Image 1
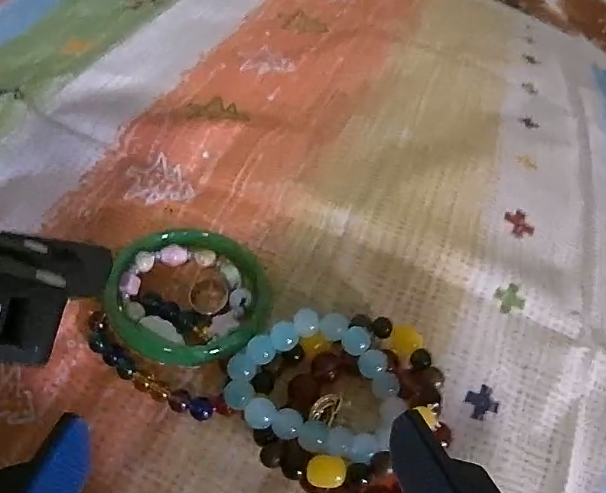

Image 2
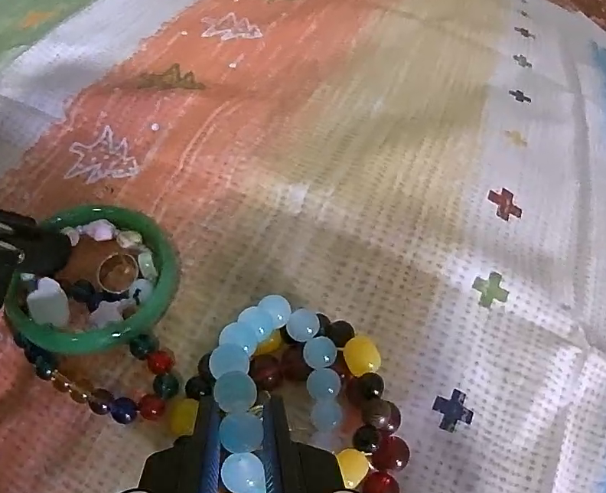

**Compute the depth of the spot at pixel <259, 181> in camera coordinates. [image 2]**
Its depth is about 212 millimetres.

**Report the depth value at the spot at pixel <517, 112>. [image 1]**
Depth: 323 millimetres.

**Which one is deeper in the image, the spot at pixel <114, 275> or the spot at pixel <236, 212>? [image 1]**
The spot at pixel <236, 212> is further.

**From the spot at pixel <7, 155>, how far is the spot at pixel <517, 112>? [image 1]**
Around 351 millimetres.

